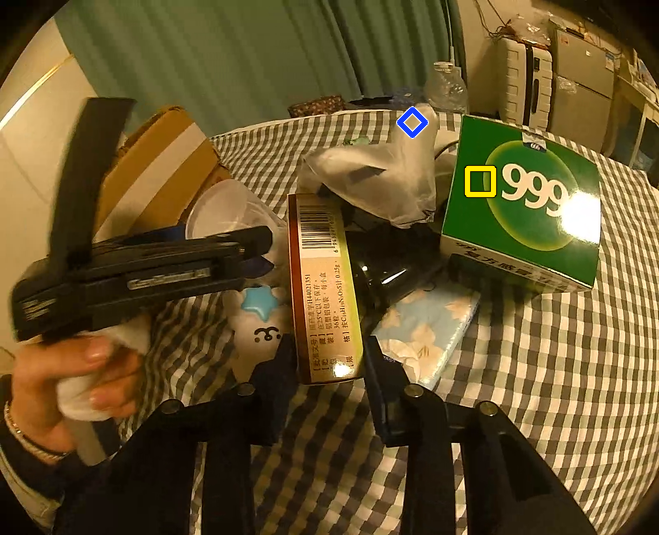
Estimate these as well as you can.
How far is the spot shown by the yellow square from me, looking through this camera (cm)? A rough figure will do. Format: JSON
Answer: {"value_cm": 12}
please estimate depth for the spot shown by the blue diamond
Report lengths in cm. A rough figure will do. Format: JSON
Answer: {"value_cm": 12}
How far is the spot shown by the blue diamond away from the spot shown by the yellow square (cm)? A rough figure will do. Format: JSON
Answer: {"value_cm": 5}
